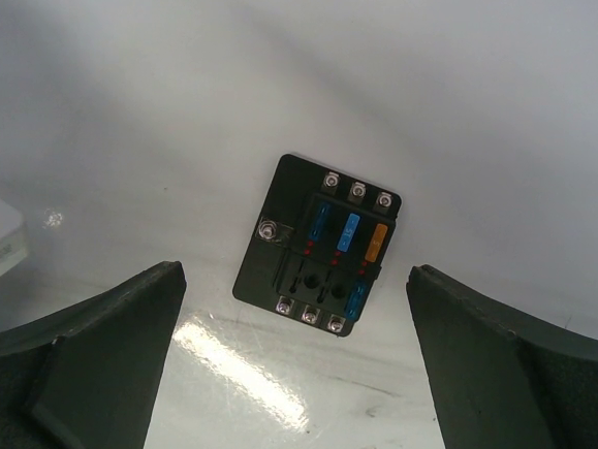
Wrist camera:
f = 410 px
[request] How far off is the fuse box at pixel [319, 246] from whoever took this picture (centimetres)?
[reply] 21.1 centimetres.
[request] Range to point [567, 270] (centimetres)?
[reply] 23.1 centimetres.
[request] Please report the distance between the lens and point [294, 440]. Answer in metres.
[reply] 0.240 metres.
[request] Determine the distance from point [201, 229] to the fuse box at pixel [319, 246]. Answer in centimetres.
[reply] 6.9 centimetres.
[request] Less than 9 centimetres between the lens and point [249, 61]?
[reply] No.
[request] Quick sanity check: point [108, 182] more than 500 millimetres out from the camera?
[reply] No.
